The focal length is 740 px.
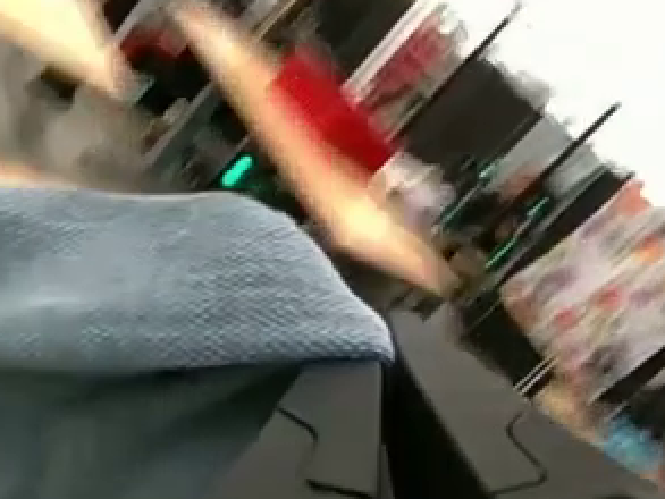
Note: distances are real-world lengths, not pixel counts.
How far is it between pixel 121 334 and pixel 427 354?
0.144 ft

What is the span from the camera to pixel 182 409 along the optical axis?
0.111 m

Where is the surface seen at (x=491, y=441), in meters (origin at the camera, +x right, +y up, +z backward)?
(0.015, -0.018, -0.069)

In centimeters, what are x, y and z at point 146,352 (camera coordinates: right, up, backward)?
(-2.6, -1.5, -10.2)

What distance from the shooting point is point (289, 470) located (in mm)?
63

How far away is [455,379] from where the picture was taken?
83 mm

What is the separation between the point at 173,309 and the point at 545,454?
56mm

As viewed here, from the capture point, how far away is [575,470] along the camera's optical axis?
6.4 cm

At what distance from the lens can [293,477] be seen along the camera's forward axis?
6.2cm

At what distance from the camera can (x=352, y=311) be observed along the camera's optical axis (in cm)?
9.9

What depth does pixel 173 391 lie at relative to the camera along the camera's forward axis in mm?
110

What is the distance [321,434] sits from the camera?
0.227ft

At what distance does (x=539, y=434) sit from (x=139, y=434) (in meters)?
0.067

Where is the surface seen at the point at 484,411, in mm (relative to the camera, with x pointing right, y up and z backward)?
(15, -16, -75)

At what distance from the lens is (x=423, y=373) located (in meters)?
0.085
